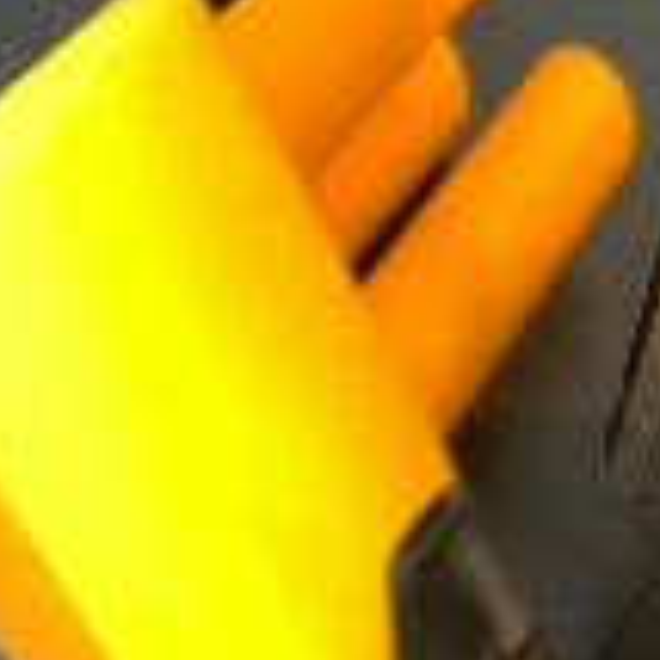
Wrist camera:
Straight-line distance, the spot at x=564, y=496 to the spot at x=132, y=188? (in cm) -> 7.7
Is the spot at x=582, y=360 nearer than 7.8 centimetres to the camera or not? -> No
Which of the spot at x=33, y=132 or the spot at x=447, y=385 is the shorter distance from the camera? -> spot at x=33, y=132
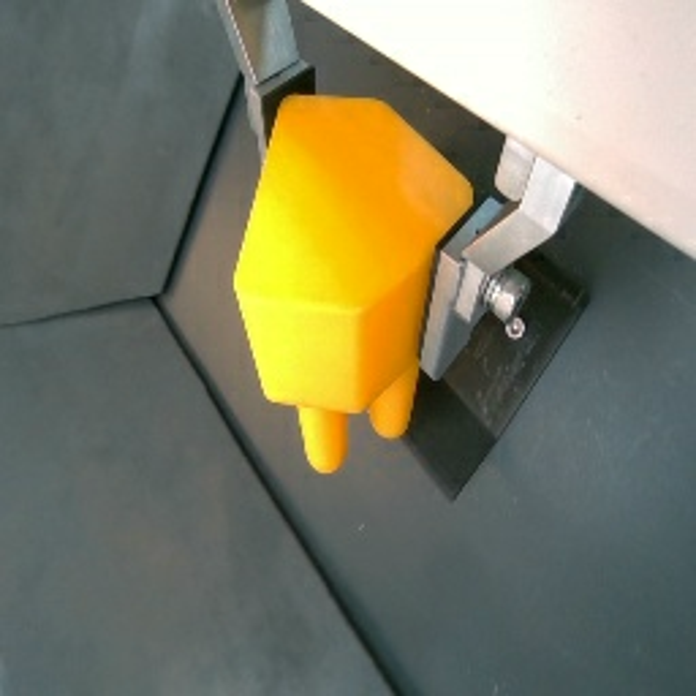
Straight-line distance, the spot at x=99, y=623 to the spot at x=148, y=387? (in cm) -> 14.5
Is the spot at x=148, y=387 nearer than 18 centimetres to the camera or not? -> No
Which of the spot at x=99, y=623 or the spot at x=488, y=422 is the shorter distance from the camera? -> spot at x=488, y=422
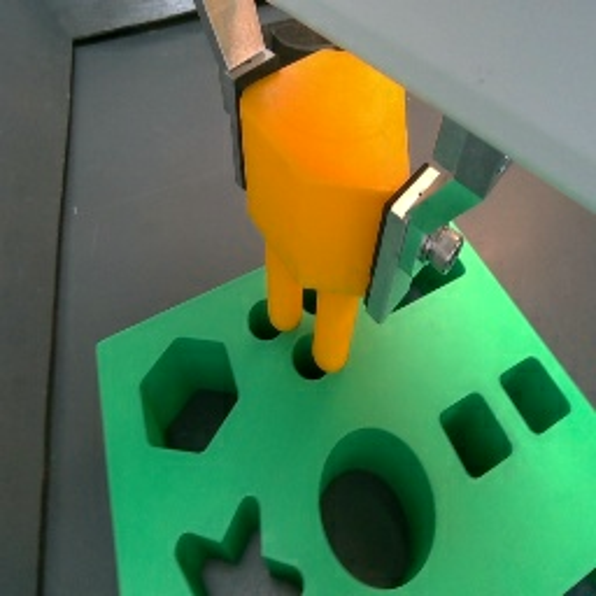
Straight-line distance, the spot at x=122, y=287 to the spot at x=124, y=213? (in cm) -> 6.6
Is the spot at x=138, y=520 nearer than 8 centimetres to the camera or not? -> No
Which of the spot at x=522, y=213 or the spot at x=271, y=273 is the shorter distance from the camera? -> spot at x=271, y=273
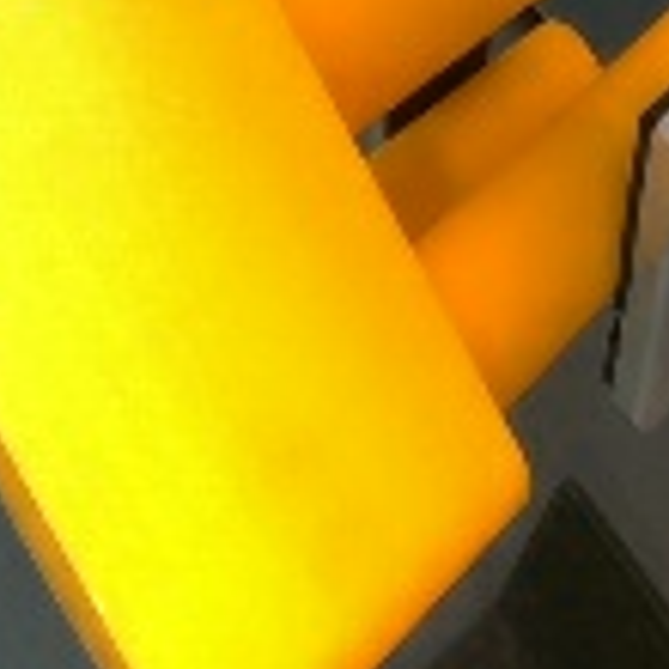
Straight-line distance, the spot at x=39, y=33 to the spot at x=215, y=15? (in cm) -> 1.7
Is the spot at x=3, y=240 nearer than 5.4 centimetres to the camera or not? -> No
